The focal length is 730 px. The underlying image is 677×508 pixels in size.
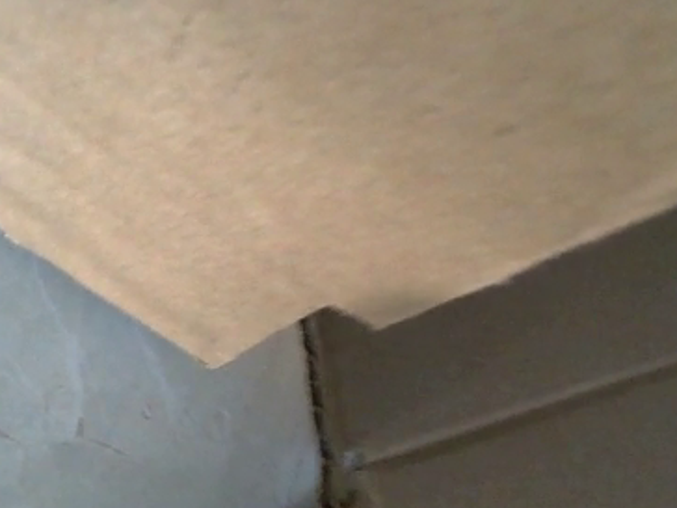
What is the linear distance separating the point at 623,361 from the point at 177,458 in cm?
10.4

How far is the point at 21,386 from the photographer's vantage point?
11.3 cm

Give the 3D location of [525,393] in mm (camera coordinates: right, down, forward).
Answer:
(40, 30, 154)

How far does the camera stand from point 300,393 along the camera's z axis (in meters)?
0.133

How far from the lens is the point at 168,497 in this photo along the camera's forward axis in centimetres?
12.2

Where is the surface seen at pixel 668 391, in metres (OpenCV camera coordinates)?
(0.080, 0.033, 0.173)

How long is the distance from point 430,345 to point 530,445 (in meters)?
0.034

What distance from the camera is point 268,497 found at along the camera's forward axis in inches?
5.09

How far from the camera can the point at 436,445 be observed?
0.145m

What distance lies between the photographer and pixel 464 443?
0.483 ft

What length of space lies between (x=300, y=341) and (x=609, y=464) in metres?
0.082

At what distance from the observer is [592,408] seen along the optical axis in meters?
0.162

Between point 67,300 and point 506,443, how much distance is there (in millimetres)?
92

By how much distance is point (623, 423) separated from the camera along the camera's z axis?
0.166m

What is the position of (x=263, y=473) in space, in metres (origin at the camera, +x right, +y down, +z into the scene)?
(-0.014, 0.040, 0.129)

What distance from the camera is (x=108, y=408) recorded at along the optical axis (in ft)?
0.389
